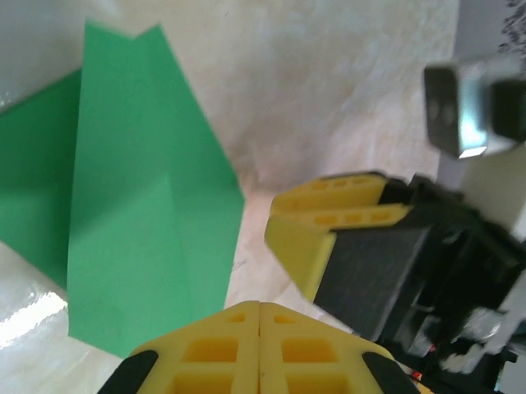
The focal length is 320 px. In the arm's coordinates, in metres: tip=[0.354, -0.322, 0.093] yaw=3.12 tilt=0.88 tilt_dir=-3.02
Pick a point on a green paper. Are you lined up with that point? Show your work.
Green paper: at (39, 126)
Spot straight below the gripper: (123, 238)
Error right in the picture ≈ -0.023 m
Error up in the picture ≈ 0.051 m
Picture right, in the arm's axes = (cos(yaw), sin(yaw)) = (cos(3.12), sin(3.12)) = (-1.000, 0.022)
Picture up, in the arm's axes = (-sin(yaw), cos(yaw)) = (-0.022, -1.000)
Move = error right · picture right + error up · picture up = -0.023 · (-1.000, 0.022) + 0.051 · (-0.022, -1.000) = (0.022, -0.052) m
Goal = tip + move = (0.354, -0.322) + (0.022, -0.052) = (0.376, -0.374) m
Distance to move = √(0.022² + (-0.052)²) = 0.056 m
Lined up (within 0.02 m)? 0.056 ≥ 0.02, so no
